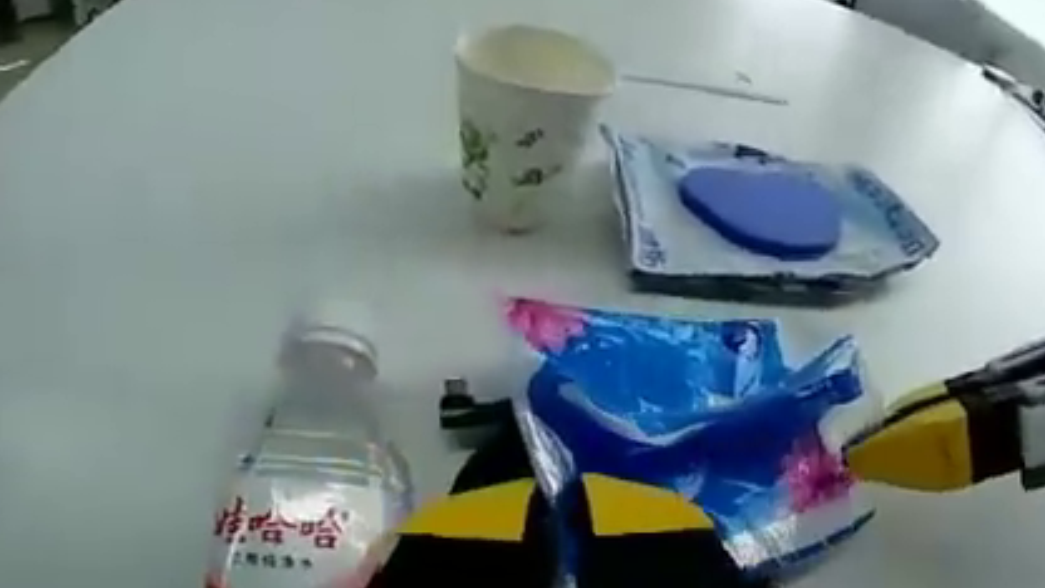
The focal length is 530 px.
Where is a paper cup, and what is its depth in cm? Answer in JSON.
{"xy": [528, 121], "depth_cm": 20.7}
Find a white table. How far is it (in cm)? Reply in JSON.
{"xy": [116, 227], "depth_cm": 20.4}
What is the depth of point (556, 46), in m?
0.24
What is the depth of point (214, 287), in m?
0.20
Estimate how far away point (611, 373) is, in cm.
16.3
